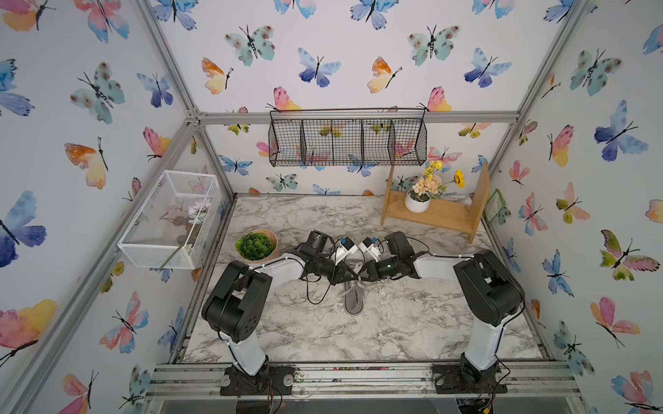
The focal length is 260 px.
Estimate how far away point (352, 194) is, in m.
1.254
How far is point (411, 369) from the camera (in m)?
0.782
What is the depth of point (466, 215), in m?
1.066
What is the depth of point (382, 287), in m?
0.946
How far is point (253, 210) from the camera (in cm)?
118.1
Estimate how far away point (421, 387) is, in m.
0.747
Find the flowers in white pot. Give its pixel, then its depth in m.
(429, 186), 0.922 m
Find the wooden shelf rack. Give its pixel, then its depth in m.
(463, 216), 1.062 m
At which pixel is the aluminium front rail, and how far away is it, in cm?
(312, 381), 76.3 cm
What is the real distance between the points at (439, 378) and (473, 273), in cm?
41.7
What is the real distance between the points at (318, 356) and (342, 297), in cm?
19.8
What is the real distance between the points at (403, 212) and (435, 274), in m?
0.446
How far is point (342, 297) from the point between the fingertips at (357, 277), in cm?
9.7
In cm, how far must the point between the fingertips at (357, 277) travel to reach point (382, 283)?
13.1
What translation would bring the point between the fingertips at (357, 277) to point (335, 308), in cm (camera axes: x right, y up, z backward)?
-7.5, -11.3, -2.1
